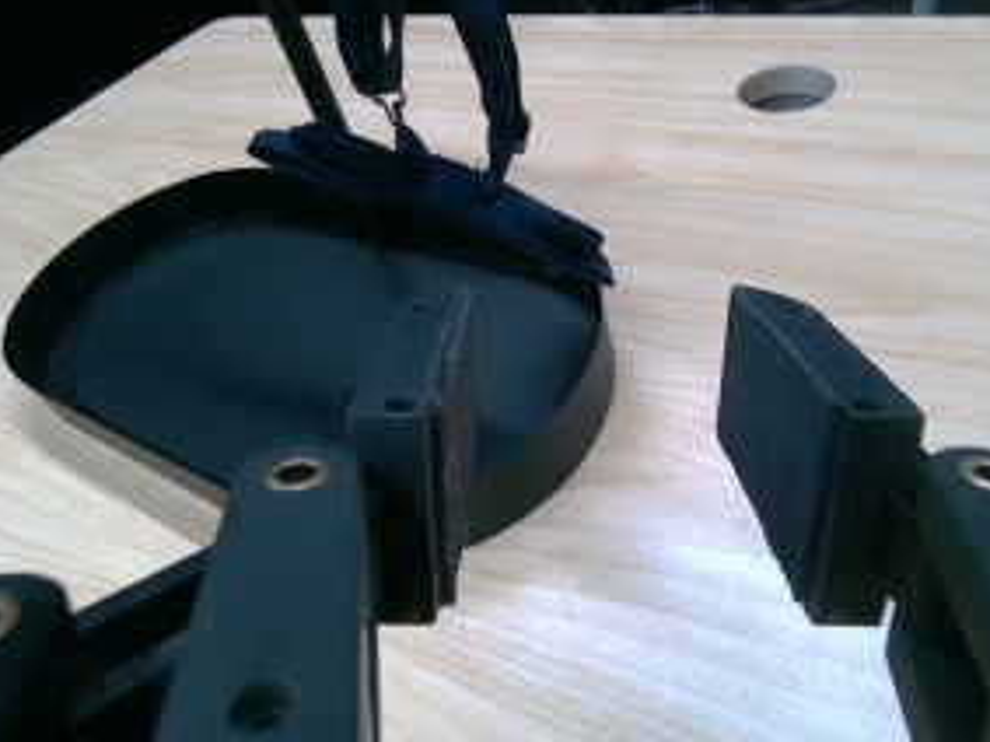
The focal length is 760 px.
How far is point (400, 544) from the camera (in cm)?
7.6
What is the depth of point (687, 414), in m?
0.260
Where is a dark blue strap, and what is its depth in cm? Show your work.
Position in the image: (323, 155)
Opposite edges: (286, 129), (599, 240)
Size in the image = sqrt((599 - 286)**2 + (240 - 129)**2) = 332 px
Real size ~ 9.7 cm
Depth = focal length * real size / size in the image = 760 * 9.7 / 332 = 22.2 cm
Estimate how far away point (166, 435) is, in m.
0.307
